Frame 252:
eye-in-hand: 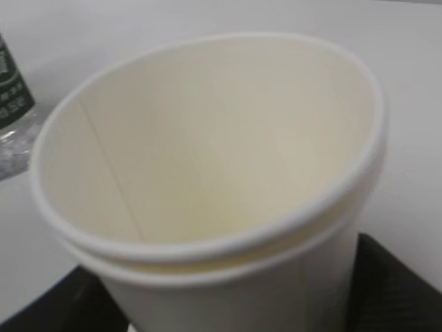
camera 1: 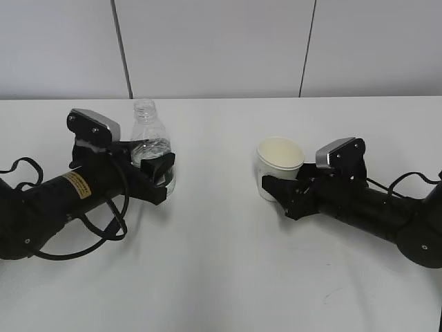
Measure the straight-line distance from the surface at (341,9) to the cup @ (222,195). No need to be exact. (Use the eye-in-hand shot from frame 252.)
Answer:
280 mm
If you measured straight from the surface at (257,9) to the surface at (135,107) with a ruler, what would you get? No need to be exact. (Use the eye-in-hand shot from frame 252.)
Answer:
319 mm
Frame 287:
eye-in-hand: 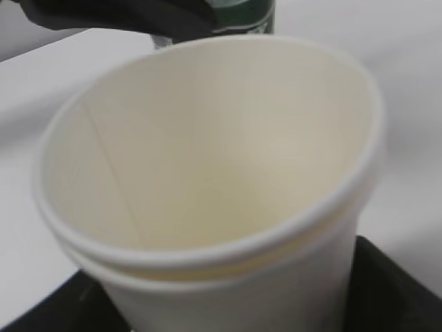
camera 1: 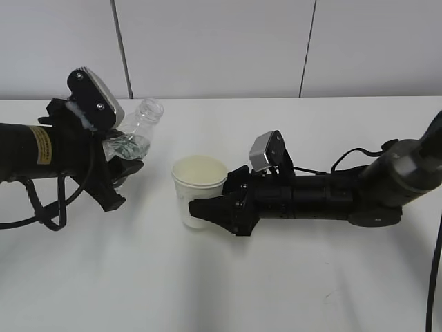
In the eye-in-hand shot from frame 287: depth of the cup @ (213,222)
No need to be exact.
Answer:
151 mm
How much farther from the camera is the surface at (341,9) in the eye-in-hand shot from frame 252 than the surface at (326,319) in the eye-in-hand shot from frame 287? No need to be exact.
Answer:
267 mm
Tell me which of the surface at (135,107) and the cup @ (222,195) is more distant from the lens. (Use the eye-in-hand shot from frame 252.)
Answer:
The cup @ (222,195)
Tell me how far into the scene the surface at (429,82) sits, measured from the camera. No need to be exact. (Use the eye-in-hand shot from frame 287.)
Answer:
292 mm
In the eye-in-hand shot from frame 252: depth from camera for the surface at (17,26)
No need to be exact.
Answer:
520 mm
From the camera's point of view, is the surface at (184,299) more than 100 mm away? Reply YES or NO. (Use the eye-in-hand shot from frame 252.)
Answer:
NO
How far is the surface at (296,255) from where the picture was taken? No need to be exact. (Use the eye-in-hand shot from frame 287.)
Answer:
75 mm
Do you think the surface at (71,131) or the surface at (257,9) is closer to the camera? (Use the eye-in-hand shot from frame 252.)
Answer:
The surface at (71,131)
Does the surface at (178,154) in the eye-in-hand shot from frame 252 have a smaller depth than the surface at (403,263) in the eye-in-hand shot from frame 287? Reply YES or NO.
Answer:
YES
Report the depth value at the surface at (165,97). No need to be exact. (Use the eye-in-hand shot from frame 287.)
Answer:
127 mm
